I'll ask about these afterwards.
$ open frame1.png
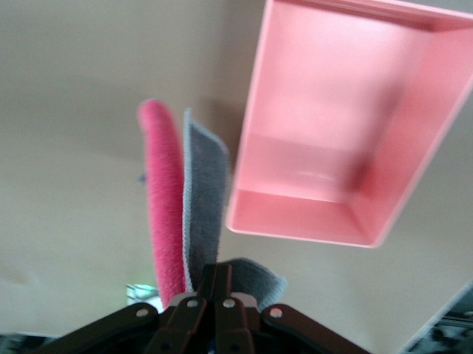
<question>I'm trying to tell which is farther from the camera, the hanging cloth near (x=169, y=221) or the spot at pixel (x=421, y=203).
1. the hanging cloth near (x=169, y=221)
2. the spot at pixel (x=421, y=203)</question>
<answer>2. the spot at pixel (x=421, y=203)</answer>
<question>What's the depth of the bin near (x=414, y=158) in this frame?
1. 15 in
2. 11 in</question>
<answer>1. 15 in</answer>
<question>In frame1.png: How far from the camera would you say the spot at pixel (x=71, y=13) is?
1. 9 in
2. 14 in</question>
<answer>2. 14 in</answer>
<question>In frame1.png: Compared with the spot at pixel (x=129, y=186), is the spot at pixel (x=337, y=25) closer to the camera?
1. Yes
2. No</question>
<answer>1. Yes</answer>
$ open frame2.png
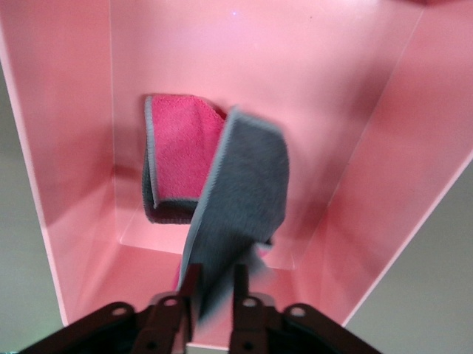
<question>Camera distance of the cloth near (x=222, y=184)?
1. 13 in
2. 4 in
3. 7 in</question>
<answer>3. 7 in</answer>
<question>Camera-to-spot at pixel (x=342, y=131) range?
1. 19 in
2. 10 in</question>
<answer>2. 10 in</answer>
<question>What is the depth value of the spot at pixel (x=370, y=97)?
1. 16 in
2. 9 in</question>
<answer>2. 9 in</answer>
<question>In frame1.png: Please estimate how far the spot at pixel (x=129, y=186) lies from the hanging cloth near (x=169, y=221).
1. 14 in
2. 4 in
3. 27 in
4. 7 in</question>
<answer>1. 14 in</answer>
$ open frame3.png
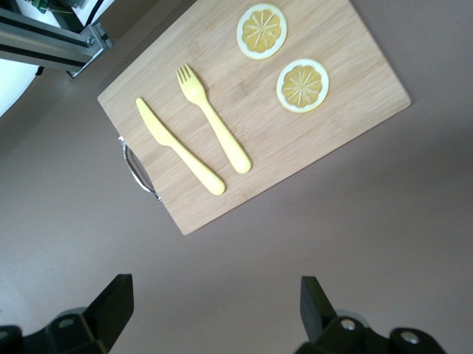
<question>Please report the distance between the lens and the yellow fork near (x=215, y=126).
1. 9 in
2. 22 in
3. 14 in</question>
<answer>3. 14 in</answer>
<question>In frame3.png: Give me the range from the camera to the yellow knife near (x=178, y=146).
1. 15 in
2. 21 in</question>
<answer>1. 15 in</answer>
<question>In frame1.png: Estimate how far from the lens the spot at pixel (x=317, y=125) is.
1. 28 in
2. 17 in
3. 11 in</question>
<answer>2. 17 in</answer>
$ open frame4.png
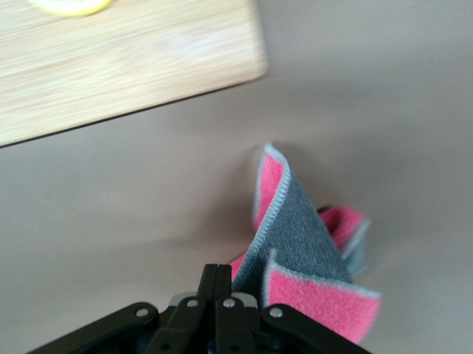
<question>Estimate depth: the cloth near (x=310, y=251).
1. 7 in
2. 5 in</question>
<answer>1. 7 in</answer>
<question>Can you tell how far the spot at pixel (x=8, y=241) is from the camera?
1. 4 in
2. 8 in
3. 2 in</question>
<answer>2. 8 in</answer>
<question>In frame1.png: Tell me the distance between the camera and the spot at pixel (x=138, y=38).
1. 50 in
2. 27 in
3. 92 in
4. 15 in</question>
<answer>4. 15 in</answer>
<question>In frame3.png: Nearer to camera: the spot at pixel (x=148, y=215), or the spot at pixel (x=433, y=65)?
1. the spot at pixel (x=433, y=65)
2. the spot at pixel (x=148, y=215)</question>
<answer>1. the spot at pixel (x=433, y=65)</answer>
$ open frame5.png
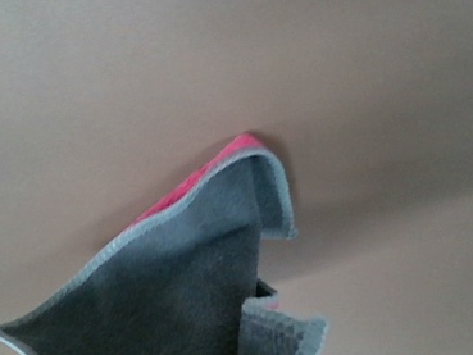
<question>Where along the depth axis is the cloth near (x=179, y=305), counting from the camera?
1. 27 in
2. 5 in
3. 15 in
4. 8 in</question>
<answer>4. 8 in</answer>
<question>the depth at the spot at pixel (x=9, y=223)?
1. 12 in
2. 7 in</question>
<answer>1. 12 in</answer>
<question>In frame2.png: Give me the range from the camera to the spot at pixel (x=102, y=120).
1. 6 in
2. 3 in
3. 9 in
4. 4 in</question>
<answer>3. 9 in</answer>
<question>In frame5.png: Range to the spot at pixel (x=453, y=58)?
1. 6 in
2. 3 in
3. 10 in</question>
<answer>3. 10 in</answer>
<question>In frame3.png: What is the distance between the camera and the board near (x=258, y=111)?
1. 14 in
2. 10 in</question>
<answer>1. 14 in</answer>
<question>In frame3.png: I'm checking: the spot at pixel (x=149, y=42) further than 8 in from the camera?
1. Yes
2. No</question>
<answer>1. Yes</answer>
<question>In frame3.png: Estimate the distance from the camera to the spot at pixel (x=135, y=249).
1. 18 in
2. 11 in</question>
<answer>1. 18 in</answer>
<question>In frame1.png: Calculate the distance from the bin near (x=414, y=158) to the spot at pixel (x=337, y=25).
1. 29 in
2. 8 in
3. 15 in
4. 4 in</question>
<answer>2. 8 in</answer>
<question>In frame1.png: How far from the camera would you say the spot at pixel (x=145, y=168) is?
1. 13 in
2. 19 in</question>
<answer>2. 19 in</answer>
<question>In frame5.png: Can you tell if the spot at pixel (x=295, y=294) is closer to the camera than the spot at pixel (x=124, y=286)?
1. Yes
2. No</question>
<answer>2. No</answer>
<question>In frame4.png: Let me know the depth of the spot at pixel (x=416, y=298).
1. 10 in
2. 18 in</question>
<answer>1. 10 in</answer>
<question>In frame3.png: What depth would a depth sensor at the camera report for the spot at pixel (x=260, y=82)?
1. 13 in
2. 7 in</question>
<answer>1. 13 in</answer>
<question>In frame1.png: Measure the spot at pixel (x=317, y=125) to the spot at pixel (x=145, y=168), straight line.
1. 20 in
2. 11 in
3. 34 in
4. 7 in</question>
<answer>2. 11 in</answer>
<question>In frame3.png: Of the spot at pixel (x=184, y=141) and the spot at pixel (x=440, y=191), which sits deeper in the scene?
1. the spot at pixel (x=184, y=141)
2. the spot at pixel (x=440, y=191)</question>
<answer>1. the spot at pixel (x=184, y=141)</answer>
